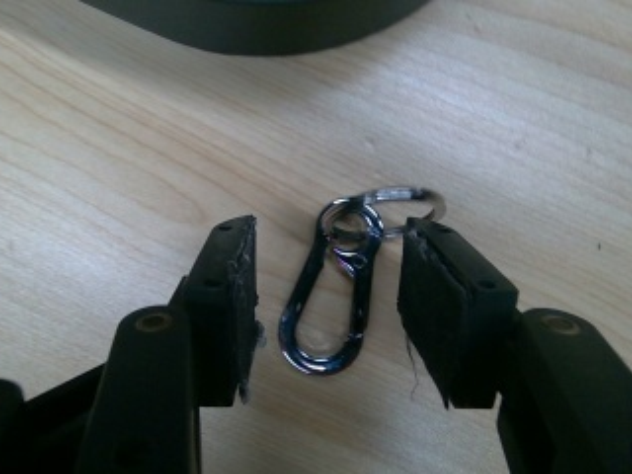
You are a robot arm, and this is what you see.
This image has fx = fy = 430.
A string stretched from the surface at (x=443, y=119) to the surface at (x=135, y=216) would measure 9 cm.
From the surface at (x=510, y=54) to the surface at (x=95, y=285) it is 13 cm.
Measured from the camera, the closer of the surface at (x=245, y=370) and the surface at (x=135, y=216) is the surface at (x=245, y=370).
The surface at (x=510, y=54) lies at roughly 12 cm from the camera.
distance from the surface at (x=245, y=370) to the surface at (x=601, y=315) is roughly 10 cm
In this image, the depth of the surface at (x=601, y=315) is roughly 13 cm.
